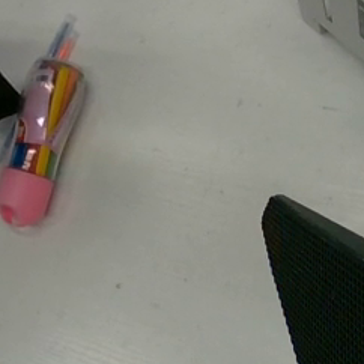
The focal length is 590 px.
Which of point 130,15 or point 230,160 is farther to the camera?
point 130,15

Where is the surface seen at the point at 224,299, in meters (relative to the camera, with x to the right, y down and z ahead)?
(0.027, 0.078, 0.412)

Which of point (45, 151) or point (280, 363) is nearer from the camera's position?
point (280, 363)

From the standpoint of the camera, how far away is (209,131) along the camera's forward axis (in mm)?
446

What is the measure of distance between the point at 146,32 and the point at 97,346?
24.9 cm

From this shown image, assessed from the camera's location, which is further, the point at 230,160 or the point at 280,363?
the point at 230,160

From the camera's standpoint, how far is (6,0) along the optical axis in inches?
21.32

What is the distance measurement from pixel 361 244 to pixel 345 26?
300 millimetres

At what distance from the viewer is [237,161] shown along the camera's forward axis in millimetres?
434

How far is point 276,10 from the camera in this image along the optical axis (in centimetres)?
45.4

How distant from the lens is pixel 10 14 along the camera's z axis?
1.758ft

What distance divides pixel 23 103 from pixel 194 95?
5.30 inches

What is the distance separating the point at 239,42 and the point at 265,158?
9.5cm

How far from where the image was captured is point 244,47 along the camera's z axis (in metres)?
0.454

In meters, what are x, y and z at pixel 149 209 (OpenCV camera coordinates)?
(-0.025, 0.020, 0.444)

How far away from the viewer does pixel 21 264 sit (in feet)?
1.523

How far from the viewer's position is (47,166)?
1.474 ft
